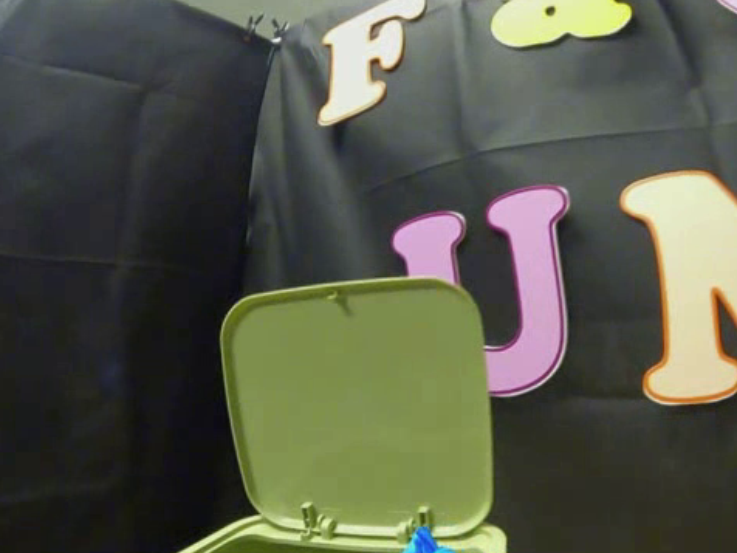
Looking at this photo, is the spot at (212, 437) or the spot at (54, 426) farther from where the picture was taken?
The spot at (212, 437) is more distant.
Guess how far the spot at (197, 157) is from the lens. [inches]
It's roughly 37.4 in from the lens.
What's the range from the camera to the spot at (51, 499) in inches?
Maybe 27.6 in.
At what distance from the camera does the spot at (299, 344) appear in inches?
It's roughly 13.4 in from the lens.
What's the camera's distance to the spot at (359, 14) in inches?
Looks like 38.5 in.
Check whether the distance from the camera to the spot at (282, 316) exceeds 33 in.
no
Compute the norm of the vector from the spot at (197, 157) to the spot at (54, 426). [inches]
Roughly 25.5 in.
Tell me the distance between the spot at (282, 316) and the spot at (359, 14). [inches]
My estimate is 37.6 in.
